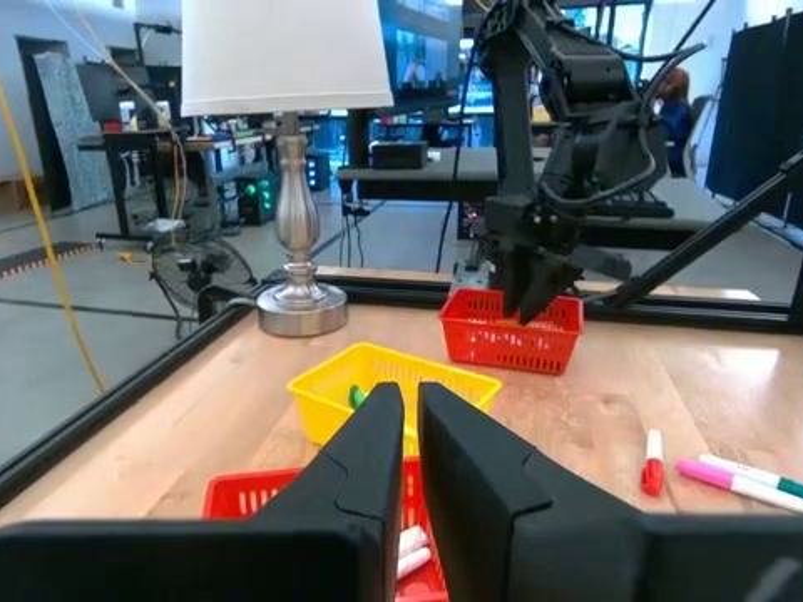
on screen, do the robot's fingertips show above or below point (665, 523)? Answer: above
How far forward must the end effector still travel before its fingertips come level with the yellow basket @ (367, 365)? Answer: 394 millimeters
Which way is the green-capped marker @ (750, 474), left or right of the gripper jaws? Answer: right
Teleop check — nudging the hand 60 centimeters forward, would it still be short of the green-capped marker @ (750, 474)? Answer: no
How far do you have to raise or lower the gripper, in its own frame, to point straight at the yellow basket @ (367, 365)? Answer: 185 millimeters down
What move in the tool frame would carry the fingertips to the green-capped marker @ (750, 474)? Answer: 294 millimeters right, 204 millimeters down, 245 millimeters forward
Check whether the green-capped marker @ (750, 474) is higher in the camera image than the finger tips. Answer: no
